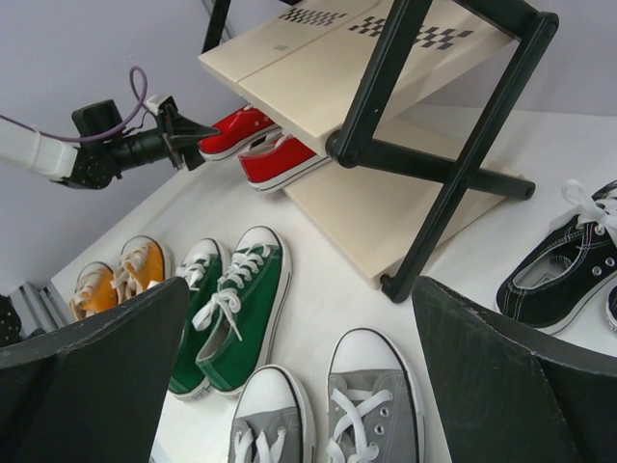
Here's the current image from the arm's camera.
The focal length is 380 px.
Compared with the green shoe at pixel 241,313, does the grey shoe at pixel 376,410 have more room between it and the photo's bottom edge?
1) yes
2) no
-> 2
If the photo were a map with north at the top, would the grey shoe at pixel 376,410 be north of the green shoe at pixel 241,313?
1) yes
2) no
-> 2
Which way should the wrist shift in the image, right or left, to go from hovering above the green shoe at pixel 241,313 to hovering above the grey shoe at pixel 376,410?
1) left
2) right
-> 2
Tapping the grey shoe at pixel 376,410 on its right side as the camera sees it: will that move the grey shoe at pixel 376,410 away from the green shoe at pixel 241,313?
1) yes
2) no
-> 2
